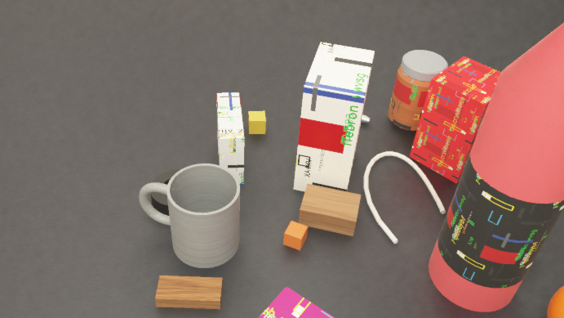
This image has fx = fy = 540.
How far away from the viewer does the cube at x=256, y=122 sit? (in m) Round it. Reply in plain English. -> 0.71 m.
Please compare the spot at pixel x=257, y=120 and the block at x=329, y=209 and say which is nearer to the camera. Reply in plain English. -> That's the block at x=329, y=209.
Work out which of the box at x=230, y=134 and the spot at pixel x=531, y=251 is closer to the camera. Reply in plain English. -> The spot at pixel x=531, y=251 is closer to the camera.
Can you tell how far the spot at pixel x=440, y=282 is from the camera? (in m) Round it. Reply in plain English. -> Estimated at 0.55 m.
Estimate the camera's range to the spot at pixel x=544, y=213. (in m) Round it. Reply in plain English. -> About 0.45 m.
